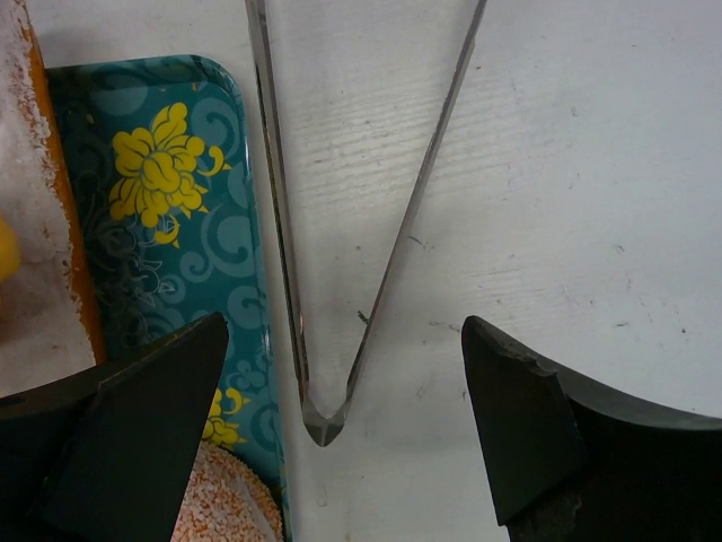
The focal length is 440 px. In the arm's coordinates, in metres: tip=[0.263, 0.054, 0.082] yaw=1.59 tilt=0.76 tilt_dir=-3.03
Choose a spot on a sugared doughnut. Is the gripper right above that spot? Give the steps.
Sugared doughnut: at (227, 507)
Going straight down, the gripper lands at: (361, 292)
Error right in the image ≈ -0.055 m
Error up in the image ≈ -0.090 m
Image right, in the arm's axes = (cos(yaw), sin(yaw)) = (cos(1.59), sin(1.59)) = (-0.019, 1.000)
Image up, in the arm's axes = (-sin(yaw), cos(yaw)) = (-1.000, -0.019)
Move = error right × image right + error up × image up = -0.055 × (-0.019, 1.000) + (-0.090) × (-1.000, -0.019) = (0.091, -0.053) m
New position = tip + move = (0.263, 0.054) + (0.091, -0.053) = (0.354, 0.001) m
Length of the move = √(0.091² + (-0.053)²) = 0.105 m
Lined up (within 0.02 m)? 0.105 ≥ 0.02, so no
